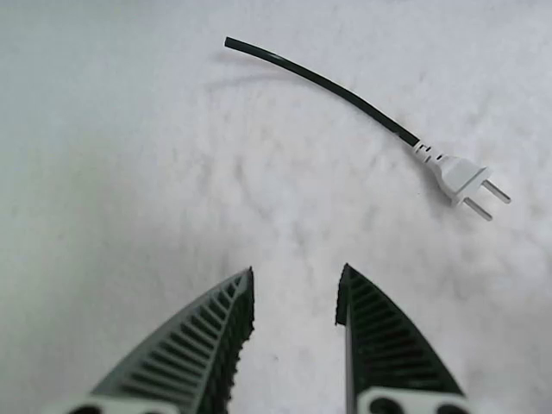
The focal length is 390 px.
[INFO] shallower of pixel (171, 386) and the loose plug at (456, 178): pixel (171, 386)
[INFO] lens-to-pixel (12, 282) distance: 222 mm
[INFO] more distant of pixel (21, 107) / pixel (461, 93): pixel (21, 107)
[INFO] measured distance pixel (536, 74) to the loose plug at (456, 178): 83 mm
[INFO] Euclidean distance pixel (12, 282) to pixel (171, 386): 193 mm
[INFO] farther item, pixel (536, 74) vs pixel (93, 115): pixel (93, 115)
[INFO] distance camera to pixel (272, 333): 194 mm
